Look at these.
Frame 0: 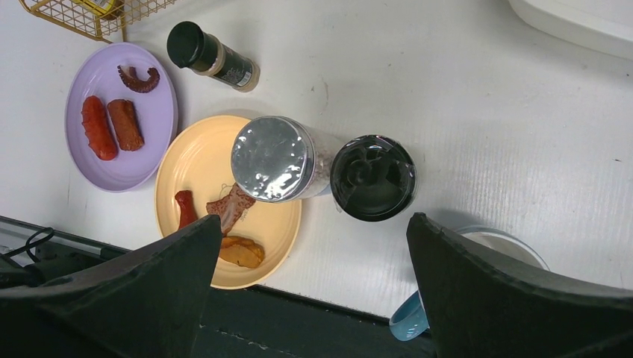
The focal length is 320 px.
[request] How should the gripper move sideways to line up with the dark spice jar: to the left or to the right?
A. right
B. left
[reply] B
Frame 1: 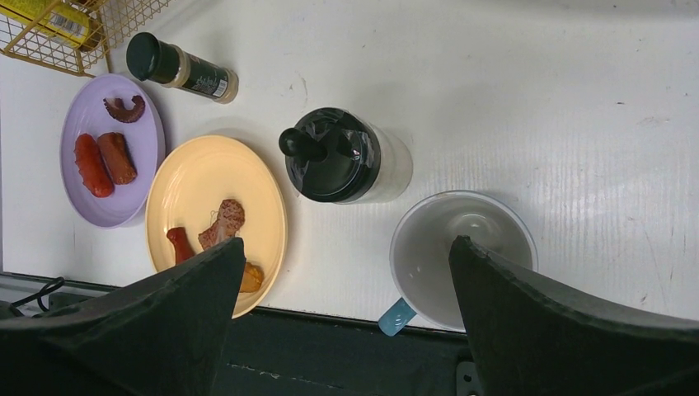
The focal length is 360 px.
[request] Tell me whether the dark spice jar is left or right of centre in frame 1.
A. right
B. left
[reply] B
